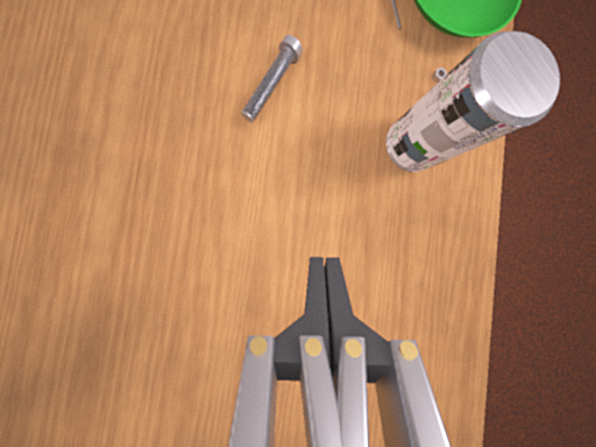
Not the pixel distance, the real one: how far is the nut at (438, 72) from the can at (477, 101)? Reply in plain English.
The distance from the nut at (438, 72) to the can at (477, 101) is 0.171 m.
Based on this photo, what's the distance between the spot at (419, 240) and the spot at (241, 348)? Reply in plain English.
Taking depth into account, the spot at (419, 240) and the spot at (241, 348) are 0.231 m apart.
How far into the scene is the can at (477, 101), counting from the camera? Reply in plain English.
From the lens, the can at (477, 101) is about 0.152 m away.
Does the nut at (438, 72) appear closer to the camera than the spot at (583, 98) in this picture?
yes
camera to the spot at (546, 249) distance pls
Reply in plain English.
From the lens, the spot at (546, 249) is about 1.177 m away.
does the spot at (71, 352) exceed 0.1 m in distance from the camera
yes
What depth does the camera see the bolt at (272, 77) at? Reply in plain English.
From the viewpoint of this photo, the bolt at (272, 77) is 0.240 m away.
